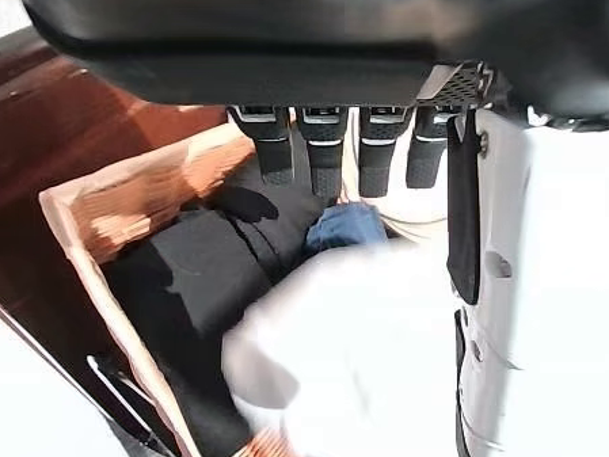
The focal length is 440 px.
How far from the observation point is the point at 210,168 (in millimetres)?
309

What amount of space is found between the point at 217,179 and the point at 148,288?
91mm

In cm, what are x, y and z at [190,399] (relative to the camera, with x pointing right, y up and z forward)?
(-6.7, -10.4, 27.9)

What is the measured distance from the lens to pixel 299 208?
33.7 cm

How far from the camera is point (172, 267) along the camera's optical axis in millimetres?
282

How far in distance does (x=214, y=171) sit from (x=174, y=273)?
0.078 m

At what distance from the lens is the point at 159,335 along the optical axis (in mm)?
275

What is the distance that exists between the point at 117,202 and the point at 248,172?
0.299ft

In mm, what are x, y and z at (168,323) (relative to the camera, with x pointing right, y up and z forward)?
(-80, -57, 277)

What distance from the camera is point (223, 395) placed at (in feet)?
0.934

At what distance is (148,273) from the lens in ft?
0.910

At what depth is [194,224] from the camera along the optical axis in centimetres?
29.2

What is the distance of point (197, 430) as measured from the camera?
0.280m

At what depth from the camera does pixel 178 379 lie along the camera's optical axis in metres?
0.277

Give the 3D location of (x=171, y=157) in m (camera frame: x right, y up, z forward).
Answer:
(-0.075, 0.041, 0.267)
